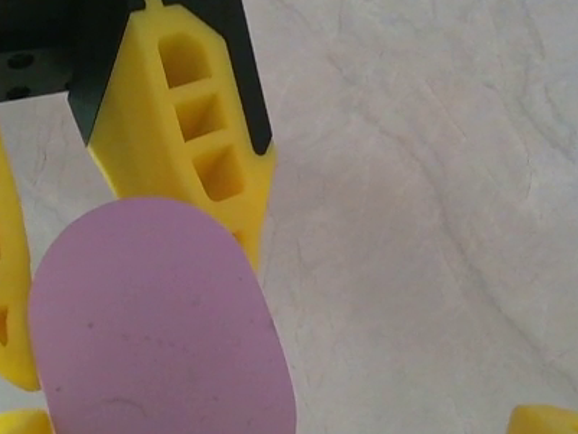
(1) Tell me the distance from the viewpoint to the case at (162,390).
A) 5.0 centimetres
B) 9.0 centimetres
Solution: B) 9.0 centimetres
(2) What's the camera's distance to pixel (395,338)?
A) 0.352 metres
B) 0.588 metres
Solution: A) 0.352 metres
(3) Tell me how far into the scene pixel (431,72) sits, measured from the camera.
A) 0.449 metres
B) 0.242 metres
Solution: A) 0.449 metres
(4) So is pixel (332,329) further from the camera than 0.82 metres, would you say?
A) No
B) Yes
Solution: A) No
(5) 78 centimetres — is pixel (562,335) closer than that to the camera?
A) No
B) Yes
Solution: B) Yes
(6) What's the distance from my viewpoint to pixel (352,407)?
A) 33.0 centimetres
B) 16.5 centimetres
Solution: A) 33.0 centimetres
